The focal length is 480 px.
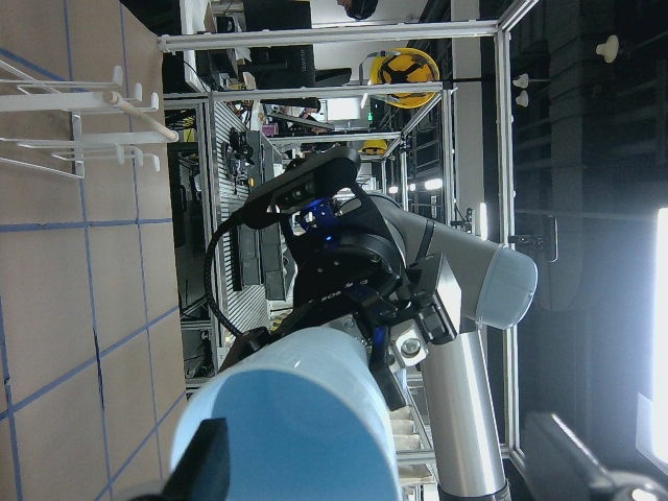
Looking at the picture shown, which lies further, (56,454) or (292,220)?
(56,454)

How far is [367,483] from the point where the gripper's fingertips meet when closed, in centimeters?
2.2

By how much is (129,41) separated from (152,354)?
2.353ft

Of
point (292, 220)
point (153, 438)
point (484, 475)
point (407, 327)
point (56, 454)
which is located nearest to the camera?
point (407, 327)

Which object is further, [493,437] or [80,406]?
[80,406]

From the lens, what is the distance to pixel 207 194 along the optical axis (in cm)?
183.9

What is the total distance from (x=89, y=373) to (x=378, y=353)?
31.10 inches

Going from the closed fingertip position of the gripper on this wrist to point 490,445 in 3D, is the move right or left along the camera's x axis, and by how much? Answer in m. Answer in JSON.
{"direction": "right", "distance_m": 0.156}

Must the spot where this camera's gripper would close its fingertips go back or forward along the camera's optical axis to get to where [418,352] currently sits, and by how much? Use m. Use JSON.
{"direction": "forward", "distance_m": 0.074}

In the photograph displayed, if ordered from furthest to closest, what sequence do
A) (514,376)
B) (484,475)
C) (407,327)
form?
(514,376), (484,475), (407,327)

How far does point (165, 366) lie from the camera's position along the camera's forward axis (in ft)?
3.985

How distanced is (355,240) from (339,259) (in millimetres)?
19

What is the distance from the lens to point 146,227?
3.747 feet

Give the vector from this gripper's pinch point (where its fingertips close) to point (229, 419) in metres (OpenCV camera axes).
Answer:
(-0.051, 0.002, 0.013)

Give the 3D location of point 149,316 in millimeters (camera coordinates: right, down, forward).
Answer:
(-436, 150, 1130)

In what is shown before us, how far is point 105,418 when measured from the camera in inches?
35.35

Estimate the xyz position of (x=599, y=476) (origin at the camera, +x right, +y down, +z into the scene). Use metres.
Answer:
(0.060, 0.051, 0.111)

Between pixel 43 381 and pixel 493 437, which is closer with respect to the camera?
pixel 493 437

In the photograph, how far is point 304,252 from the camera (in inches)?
13.18

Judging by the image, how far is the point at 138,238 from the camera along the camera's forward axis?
1.092 meters

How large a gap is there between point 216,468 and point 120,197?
3.235ft

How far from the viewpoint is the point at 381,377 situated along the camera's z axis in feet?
0.676

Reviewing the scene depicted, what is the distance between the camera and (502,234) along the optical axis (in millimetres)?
1332

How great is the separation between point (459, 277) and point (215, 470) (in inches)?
13.06

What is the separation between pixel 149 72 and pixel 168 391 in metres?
0.801

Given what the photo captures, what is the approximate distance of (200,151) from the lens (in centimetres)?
183.3

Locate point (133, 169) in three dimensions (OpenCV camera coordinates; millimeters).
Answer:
(-453, -184, 1077)
